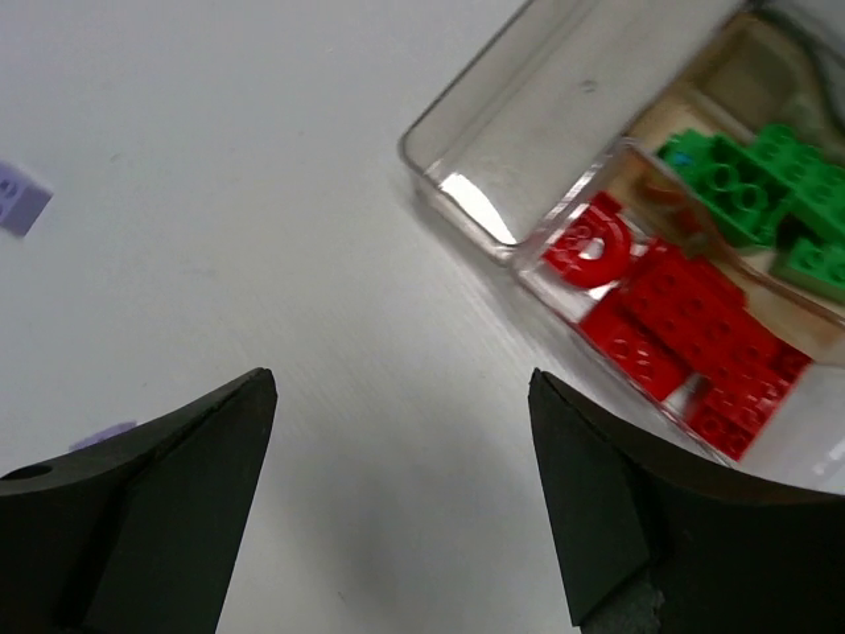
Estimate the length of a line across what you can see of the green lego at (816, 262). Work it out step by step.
Actual size ≈ 2.4 cm
Endpoints: (806, 289), (823, 244)
Size in pixels = √((823 - 806)² + (289 - 244)²) = 48 px
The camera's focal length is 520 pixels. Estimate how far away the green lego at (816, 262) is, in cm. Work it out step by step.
Depth = focal length × actual size / size in pixels = 520 × 2.4 / 48 = 26.0 cm
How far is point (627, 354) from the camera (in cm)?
26.3
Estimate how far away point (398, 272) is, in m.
0.30
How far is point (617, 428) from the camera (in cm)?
10.1
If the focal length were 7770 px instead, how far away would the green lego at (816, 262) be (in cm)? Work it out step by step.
Depth = focal length × actual size / size in pixels = 7770 × 2.4 / 48 = 388.5 cm
